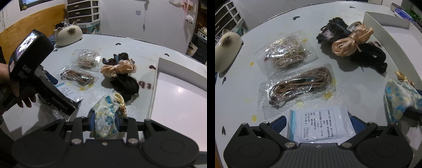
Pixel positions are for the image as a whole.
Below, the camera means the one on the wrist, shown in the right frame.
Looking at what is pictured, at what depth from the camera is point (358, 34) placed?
13.8cm

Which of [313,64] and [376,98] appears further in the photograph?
[313,64]

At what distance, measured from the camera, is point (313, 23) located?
247 millimetres

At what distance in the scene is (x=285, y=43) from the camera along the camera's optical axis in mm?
181

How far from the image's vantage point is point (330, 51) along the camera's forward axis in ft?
0.662

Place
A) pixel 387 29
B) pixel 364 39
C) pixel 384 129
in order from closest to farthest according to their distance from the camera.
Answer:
1. pixel 384 129
2. pixel 364 39
3. pixel 387 29

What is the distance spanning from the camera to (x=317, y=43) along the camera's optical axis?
21.3cm

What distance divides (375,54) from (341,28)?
8.2cm

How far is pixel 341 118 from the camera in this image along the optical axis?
0.443 feet

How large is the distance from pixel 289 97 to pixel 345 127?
0.111 m

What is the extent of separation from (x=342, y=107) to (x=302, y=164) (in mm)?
115

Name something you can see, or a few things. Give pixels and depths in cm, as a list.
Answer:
- labelled sachet (319, 127): 13.1 cm

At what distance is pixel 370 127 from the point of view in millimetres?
81

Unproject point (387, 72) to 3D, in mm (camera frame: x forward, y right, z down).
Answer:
(173, 157, -51)

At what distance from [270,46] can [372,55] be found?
22.1cm

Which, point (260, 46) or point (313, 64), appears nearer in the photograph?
point (313, 64)

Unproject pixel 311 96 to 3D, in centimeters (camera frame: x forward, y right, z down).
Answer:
(17.4, -1.2, 0.4)

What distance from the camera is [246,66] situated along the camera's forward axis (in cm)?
22.2
